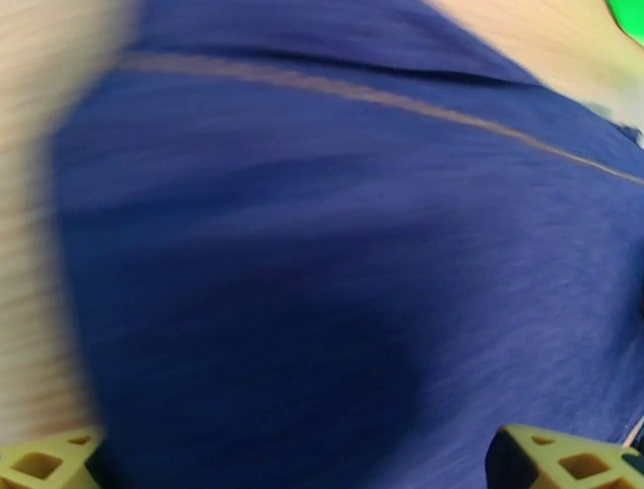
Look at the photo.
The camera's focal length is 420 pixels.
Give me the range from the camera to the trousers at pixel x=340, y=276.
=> 4.0 inches
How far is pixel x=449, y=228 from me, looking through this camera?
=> 4.8 inches
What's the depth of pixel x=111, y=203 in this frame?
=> 3.3 inches
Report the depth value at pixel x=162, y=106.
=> 3.5 inches
